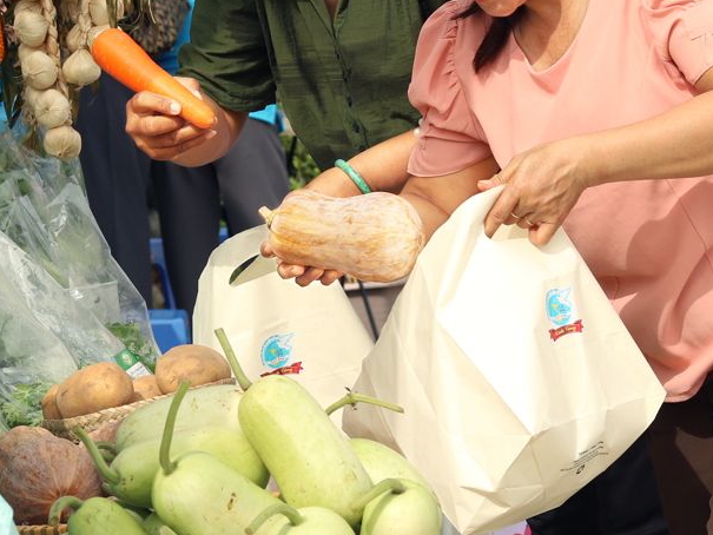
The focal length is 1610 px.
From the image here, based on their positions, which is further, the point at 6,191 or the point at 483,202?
the point at 6,191

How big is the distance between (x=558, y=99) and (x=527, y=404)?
1.37 ft

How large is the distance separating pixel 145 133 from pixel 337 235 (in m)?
0.50

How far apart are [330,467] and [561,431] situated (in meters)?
0.30

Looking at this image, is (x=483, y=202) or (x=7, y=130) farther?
(x=7, y=130)

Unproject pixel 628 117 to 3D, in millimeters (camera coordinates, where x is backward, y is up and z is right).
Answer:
(-2016, 189, 343)

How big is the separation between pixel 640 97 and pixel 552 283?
0.89ft

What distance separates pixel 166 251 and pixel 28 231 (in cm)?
205

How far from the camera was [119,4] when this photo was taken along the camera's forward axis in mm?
2521

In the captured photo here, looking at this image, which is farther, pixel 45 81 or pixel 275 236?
pixel 45 81

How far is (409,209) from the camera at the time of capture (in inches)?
81.4

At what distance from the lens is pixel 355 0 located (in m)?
2.46

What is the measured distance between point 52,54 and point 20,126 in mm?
401

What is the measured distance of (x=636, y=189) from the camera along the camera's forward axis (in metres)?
2.06

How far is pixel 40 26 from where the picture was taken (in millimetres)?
2435

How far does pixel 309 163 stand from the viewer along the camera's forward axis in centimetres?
741

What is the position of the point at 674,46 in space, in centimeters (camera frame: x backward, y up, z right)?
(-195, 27, 39)

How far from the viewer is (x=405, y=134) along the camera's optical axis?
2.40m

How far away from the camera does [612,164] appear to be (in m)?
1.86

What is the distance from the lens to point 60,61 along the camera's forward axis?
2.55 m

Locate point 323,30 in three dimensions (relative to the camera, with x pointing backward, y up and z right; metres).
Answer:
(-2.51, 0.37, -0.05)
